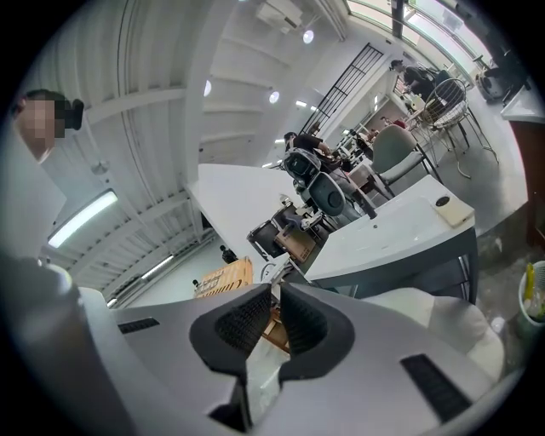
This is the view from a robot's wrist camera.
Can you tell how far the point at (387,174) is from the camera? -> 105.7 centimeters
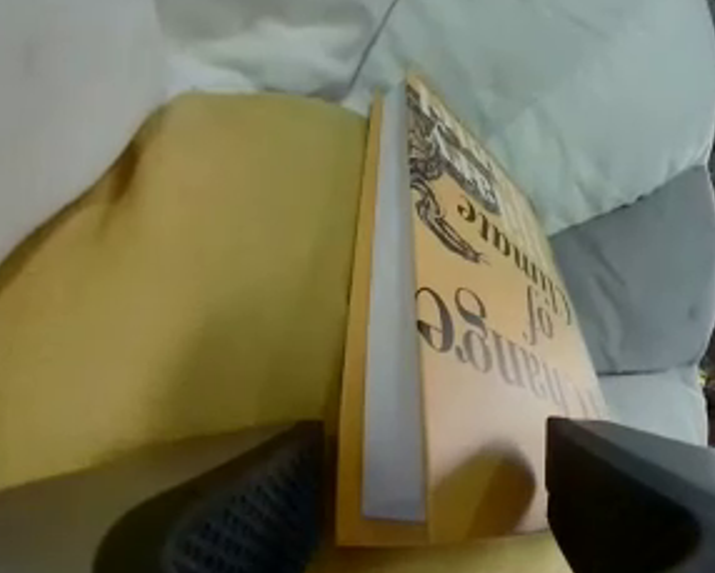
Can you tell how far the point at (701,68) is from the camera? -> 25.5 centimeters
